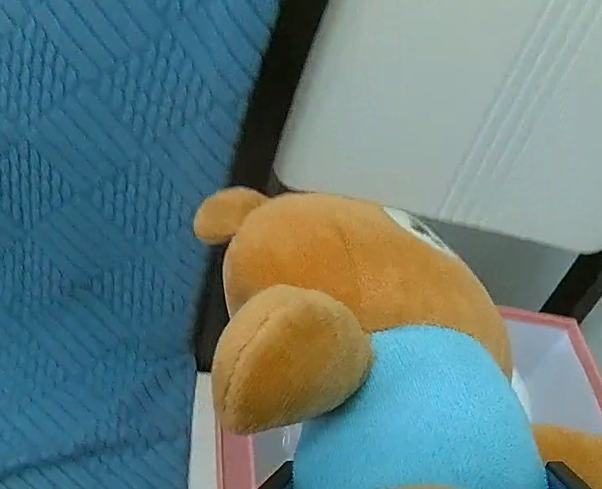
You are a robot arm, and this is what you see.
what depth is the blue quilted cushion at pixel <13, 164> at

Its depth is about 38.7 cm.

Using depth, how far is the spot at <386, 377> from the spot at <249, 6>?

approx 25.7 cm

Do you think the spot at <386, 377> or the spot at <102, 387> is closer to the camera?

Looks like the spot at <386, 377>.

Please determine whether the spot at <328, 251> is closer to the camera than the spot at <506, 31>. (yes/no)

Yes.

What's the spatial distance between the spot at <506, 31> and the blue quilted cushion at pixel <13, 164>?

~34.5 cm

The spot at <249, 6> is less than 60 cm from camera, true? (yes/no)

Yes.

Length of the straight line joining the spot at <348, 475> and the spot at <328, 251>?

roughly 5.8 cm

how far between the spot at <102, 387> and the spot at <513, 233>

Approximately 35.9 cm.

